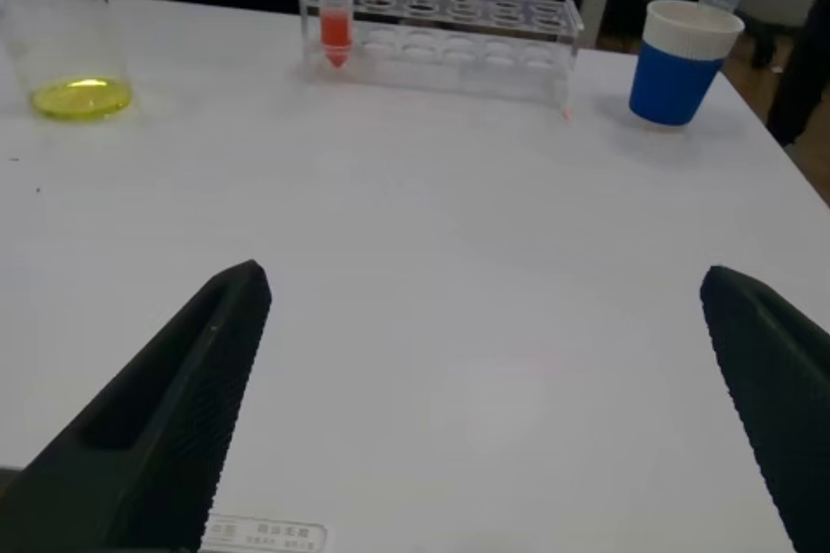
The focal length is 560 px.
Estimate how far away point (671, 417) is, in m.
0.273
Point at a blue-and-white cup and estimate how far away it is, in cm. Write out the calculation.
Location: (692, 31)
Edge pixels: (640, 55), (716, 71)
Size in pixels = sqrt((716 - 640)^2 + (71 - 55)^2) = 78 px
Actual size ≈ 6.3 cm
Depth = focal length * actual size / size in pixels = 560 * 6.3 / 78 = 45.2 cm
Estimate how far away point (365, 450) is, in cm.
24.4
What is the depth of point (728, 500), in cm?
24.4
